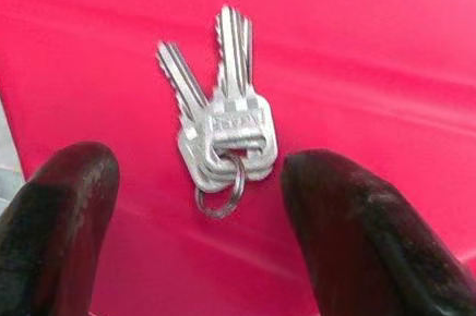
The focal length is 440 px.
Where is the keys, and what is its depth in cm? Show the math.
Position in the image: (216, 132)
Opposite edges: (181, 119), (266, 99)
Size in pixels = √((266 − 181)² + (119 − 99)²) = 87 px
Physical size ≈ 2.4 cm
Depth = focal length × physical size ÷ size in pixels = 440 × 2.4 ÷ 87 = 12.1 cm
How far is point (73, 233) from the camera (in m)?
0.066
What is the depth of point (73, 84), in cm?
14.5
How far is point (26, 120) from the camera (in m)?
0.149
